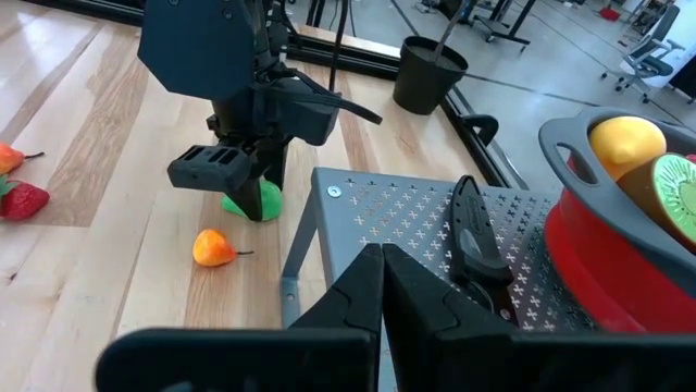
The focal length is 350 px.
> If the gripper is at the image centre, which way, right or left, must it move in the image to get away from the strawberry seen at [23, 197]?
right
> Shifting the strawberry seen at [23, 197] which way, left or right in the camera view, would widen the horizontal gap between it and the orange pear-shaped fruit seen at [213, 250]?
left
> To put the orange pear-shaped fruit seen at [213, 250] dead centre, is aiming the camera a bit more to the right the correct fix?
no
